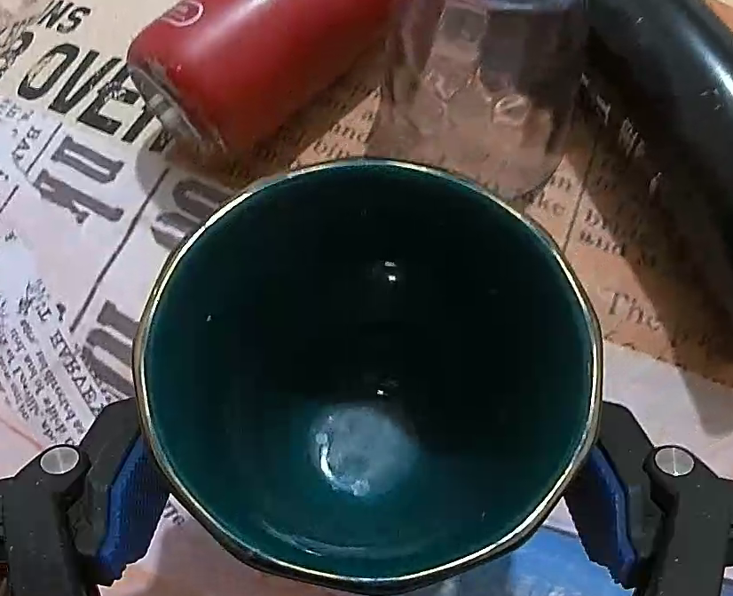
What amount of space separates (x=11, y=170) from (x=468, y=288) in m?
0.220

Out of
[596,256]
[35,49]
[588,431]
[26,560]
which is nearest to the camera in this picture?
[26,560]

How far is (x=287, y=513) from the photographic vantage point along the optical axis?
10.2cm

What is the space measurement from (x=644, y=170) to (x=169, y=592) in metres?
0.207

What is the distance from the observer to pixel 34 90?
0.233 metres

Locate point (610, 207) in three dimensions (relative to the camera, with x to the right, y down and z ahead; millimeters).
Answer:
(90, -31, 187)

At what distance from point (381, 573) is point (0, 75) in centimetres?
31.2

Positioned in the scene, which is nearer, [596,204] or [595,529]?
[595,529]

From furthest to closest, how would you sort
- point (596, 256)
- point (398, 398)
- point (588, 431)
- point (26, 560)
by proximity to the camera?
point (596, 256), point (398, 398), point (588, 431), point (26, 560)

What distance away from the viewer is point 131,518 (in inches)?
3.07

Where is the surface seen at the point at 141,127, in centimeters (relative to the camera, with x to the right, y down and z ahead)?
(-9.8, -7.2, 21.6)

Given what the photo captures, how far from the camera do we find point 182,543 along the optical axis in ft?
0.509

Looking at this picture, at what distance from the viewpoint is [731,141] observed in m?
0.131

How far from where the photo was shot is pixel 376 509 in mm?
112

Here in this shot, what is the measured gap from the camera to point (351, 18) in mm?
177

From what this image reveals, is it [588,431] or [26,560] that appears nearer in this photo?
[26,560]

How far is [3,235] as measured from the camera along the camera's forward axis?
0.657ft

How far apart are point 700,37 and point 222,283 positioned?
0.160m

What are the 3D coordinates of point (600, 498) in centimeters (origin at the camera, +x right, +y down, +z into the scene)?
(3.8, 3.4, 8.1)

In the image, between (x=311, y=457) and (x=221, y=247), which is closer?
(x=221, y=247)

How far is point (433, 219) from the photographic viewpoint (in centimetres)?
10.2

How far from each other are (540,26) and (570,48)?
1.9 cm

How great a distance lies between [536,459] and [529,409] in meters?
0.012
